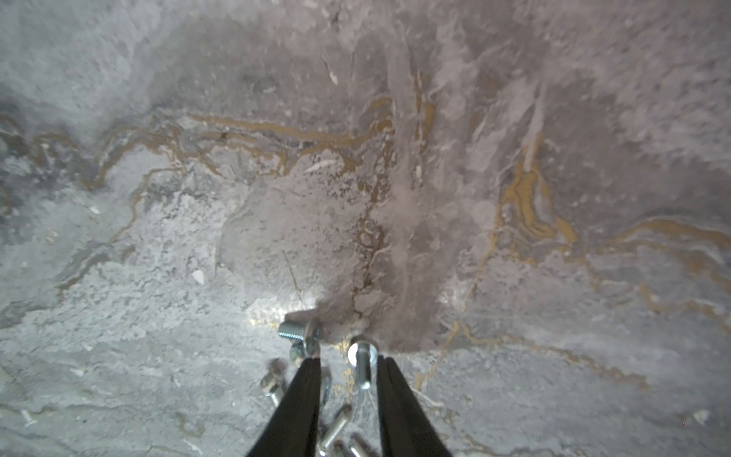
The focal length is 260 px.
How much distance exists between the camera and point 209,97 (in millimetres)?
85

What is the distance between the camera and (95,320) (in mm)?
119

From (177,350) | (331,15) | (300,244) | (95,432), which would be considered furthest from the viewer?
(95,432)

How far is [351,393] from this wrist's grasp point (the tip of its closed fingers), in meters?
0.028

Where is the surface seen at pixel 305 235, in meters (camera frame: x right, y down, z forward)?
(-0.017, 0.003, 0.095)

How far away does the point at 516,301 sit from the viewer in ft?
0.305

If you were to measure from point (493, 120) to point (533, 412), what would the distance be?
0.111 m

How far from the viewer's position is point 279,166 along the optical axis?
89mm

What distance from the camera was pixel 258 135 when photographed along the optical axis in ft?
0.284

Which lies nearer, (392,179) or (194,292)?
(392,179)

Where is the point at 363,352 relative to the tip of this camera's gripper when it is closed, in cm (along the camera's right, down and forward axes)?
(0.5, -0.1, 1.1)

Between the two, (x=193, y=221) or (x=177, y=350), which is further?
(x=177, y=350)

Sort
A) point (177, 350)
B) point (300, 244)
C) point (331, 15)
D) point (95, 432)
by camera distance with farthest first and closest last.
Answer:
1. point (95, 432)
2. point (177, 350)
3. point (300, 244)
4. point (331, 15)

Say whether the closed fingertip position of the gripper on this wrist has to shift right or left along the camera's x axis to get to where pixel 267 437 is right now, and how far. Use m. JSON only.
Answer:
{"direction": "left", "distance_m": 0.020}

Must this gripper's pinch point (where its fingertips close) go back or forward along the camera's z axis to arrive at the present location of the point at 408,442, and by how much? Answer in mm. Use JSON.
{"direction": "back", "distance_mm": 38}

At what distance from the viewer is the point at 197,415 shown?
0.427ft

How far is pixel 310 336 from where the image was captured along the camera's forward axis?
105mm

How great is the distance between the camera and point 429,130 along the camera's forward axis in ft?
0.263

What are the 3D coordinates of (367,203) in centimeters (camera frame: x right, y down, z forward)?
(0.6, -0.7, 8.9)

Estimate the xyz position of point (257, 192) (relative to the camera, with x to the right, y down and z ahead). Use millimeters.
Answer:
(-34, -11, 93)

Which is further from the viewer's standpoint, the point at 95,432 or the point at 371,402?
the point at 95,432

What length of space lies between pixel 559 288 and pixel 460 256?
36 millimetres

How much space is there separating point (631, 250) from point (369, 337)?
0.094 meters

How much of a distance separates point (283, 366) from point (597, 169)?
13.5cm

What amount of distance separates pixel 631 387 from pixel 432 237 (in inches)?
3.78

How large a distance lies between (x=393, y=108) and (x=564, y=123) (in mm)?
50

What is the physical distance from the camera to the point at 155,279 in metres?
0.109
